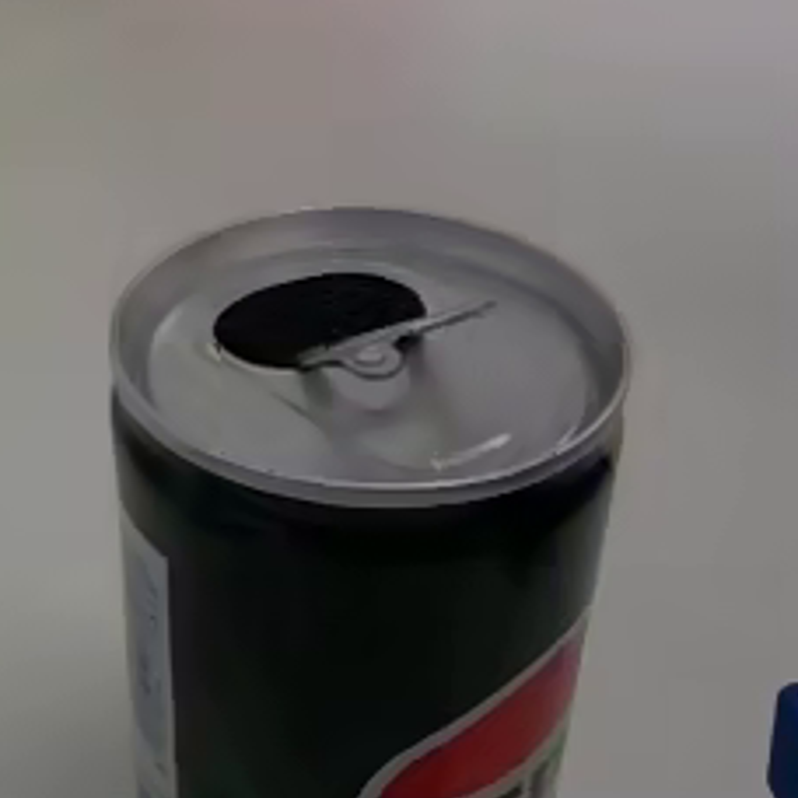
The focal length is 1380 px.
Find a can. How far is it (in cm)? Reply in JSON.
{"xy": [365, 526], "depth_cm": 12.2}
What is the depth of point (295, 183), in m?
0.394
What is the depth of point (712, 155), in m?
0.406
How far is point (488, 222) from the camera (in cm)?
37.4
